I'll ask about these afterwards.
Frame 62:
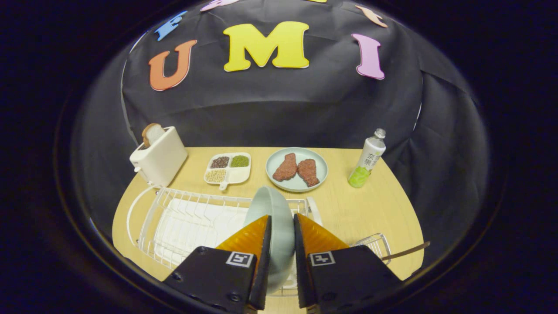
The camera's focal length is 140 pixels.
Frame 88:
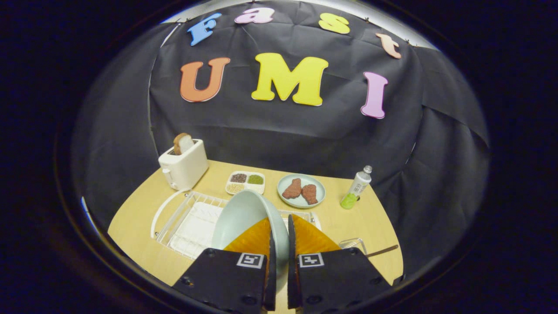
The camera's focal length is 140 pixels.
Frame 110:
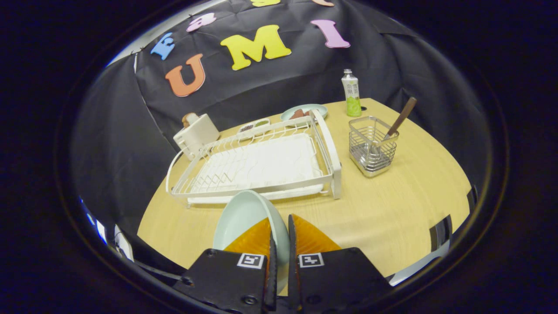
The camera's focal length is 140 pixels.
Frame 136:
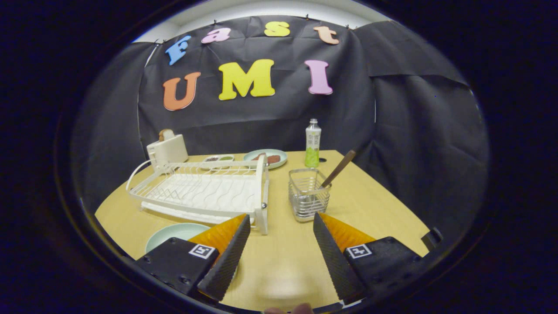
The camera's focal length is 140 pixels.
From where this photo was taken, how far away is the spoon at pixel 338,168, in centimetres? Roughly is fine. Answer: Roughly 24 centimeters
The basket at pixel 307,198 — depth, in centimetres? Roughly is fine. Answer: Roughly 25 centimeters
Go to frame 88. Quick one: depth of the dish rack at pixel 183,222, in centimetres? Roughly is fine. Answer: Roughly 32 centimeters
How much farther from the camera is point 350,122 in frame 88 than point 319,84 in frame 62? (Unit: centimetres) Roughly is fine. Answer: 16 centimeters
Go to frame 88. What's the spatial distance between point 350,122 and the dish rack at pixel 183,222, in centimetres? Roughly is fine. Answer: Roughly 85 centimeters
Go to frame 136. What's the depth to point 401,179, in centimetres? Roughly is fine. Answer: Roughly 59 centimeters
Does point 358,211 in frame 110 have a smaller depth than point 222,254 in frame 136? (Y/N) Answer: N
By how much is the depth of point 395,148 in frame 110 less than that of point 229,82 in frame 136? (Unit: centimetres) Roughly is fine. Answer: 47 centimeters
